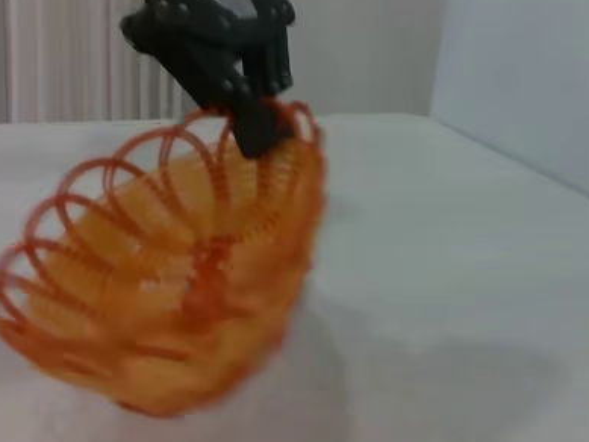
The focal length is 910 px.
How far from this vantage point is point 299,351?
1.573 feet

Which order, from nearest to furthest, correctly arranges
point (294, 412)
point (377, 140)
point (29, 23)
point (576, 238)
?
point (294, 412) < point (576, 238) < point (377, 140) < point (29, 23)

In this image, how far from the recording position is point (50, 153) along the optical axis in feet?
2.428

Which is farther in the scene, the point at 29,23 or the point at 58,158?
the point at 29,23

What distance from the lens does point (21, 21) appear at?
187.4 cm

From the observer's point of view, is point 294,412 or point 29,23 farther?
point 29,23

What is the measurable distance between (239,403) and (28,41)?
162.2 cm

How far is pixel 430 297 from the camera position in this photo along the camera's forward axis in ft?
1.807

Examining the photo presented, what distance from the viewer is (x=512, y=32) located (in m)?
0.845

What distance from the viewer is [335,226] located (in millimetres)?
645

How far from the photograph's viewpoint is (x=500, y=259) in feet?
2.018

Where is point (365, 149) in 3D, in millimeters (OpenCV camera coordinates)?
(65, -66, 834)

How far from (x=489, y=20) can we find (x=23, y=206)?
0.482 metres

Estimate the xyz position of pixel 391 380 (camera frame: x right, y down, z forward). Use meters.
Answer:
(0.048, 0.079, 0.459)

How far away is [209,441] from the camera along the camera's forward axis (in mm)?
400

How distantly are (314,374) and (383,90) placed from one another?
98.9 centimetres

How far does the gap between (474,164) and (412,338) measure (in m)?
0.349

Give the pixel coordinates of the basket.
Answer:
[168,276]
